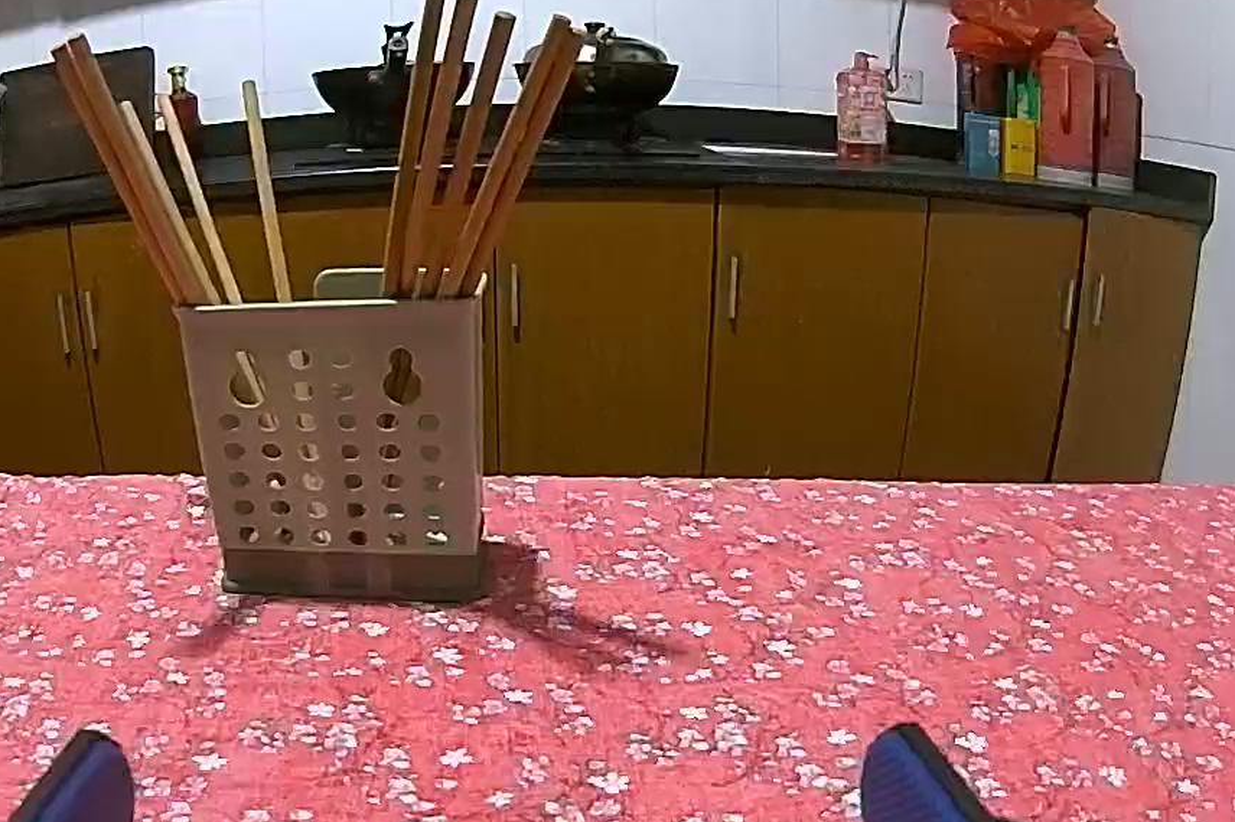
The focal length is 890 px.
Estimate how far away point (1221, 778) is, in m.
0.26
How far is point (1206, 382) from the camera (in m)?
1.50
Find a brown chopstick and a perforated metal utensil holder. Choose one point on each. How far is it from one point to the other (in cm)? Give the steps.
Brown chopstick: at (411, 162), depth ≈ 31.6 cm
Perforated metal utensil holder: at (339, 442), depth ≈ 38.9 cm
Gap in the image plane ≈ 10.8 cm
Depth gap = 38.9 - 31.6 = 7.3 cm
Total distance = sqrt(gap in the image plane^2 + depth gap^2) = sqrt(10.8^2 + 7.3^2) = 13.0 cm
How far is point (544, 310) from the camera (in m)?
1.51
